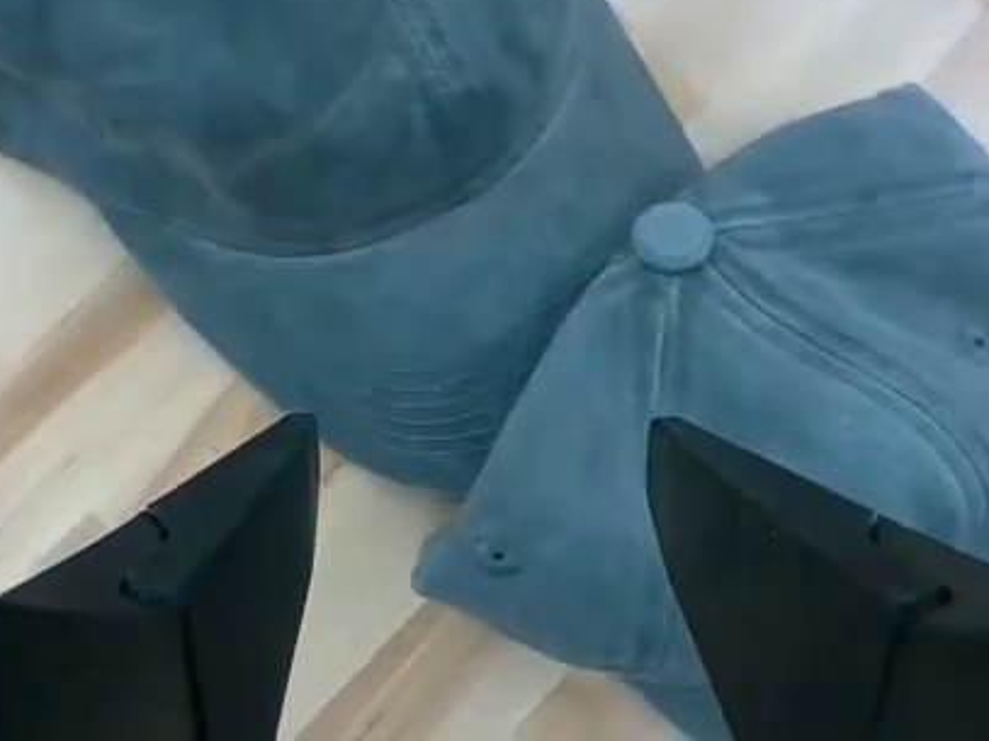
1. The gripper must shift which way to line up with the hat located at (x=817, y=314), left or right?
right
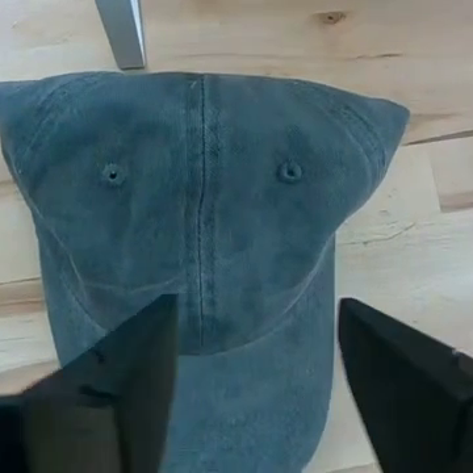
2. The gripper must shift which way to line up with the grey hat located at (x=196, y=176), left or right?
left
